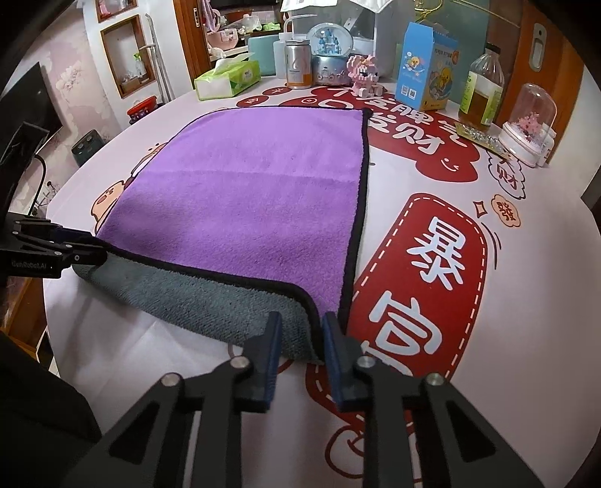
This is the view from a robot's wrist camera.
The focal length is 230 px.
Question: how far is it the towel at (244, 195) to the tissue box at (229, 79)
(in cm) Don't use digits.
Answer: thirty-four centimetres

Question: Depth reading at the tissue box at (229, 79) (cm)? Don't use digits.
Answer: thirty-four centimetres

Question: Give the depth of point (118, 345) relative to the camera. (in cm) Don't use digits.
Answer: thirteen centimetres

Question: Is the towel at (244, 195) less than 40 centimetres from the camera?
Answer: yes

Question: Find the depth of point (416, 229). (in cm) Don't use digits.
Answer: eighteen centimetres

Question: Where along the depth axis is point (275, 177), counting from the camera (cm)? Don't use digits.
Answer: twenty-one centimetres

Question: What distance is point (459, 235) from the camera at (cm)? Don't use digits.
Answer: seventeen centimetres

